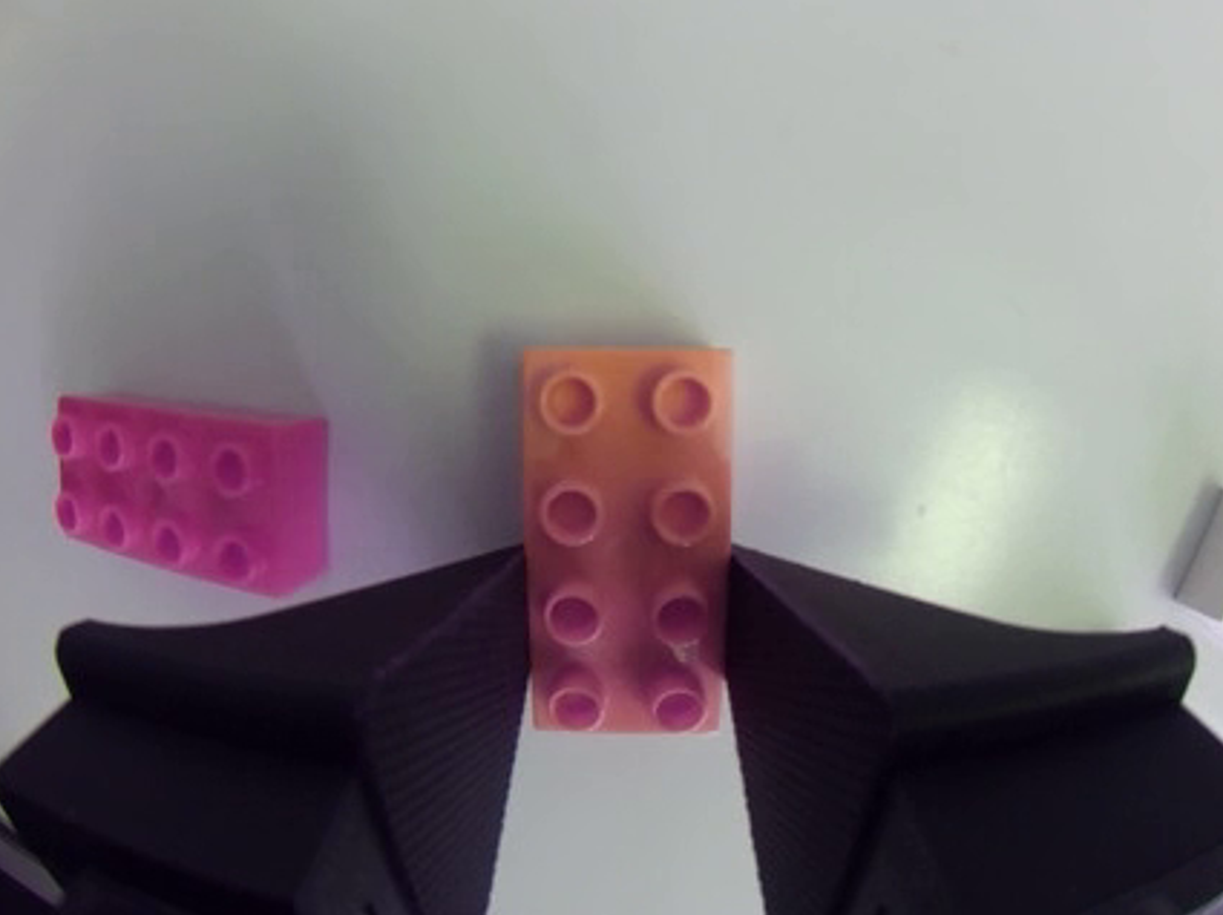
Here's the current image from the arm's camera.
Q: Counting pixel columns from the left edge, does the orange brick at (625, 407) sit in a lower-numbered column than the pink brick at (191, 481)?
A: no
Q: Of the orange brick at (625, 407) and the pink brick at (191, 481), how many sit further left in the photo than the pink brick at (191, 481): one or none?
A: none
